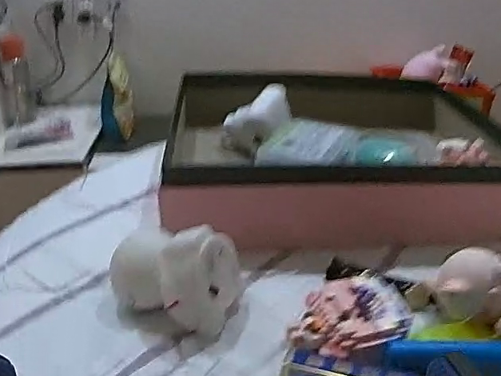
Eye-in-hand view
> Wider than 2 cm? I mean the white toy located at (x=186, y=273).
yes
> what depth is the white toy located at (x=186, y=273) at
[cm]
Roughly 23.7 cm from the viewpoint.
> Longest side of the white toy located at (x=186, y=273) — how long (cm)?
7.0 cm.
